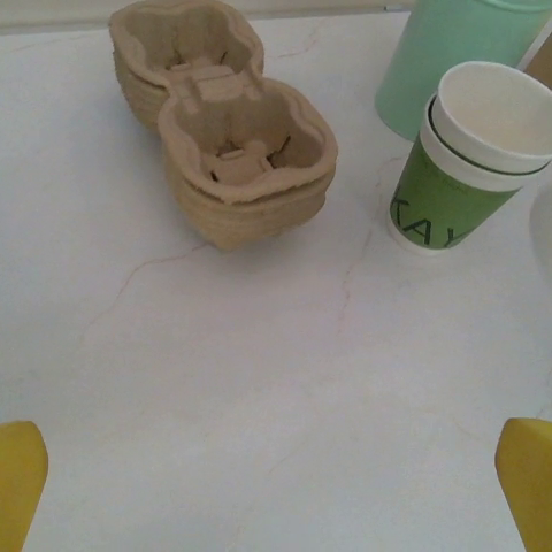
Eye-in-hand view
Horizontal move in the image needed to bring the cup seen at <500, 117> to the brown cardboard holder seen at <247, 146>: left.
best vertical move in the frame to get away from the cup seen at <500, 117>: down
